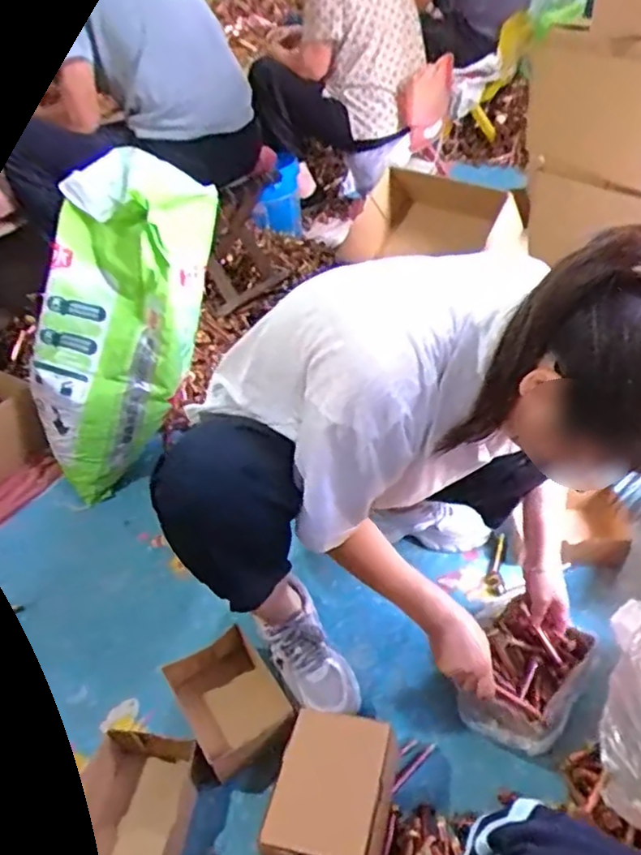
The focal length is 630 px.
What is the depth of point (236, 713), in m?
0.887
